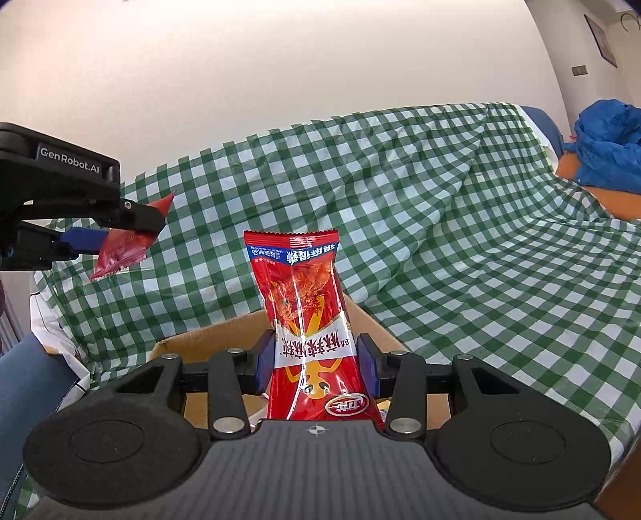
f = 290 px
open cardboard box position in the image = x=216, y=336
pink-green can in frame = NO
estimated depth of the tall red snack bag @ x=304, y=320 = 140 mm
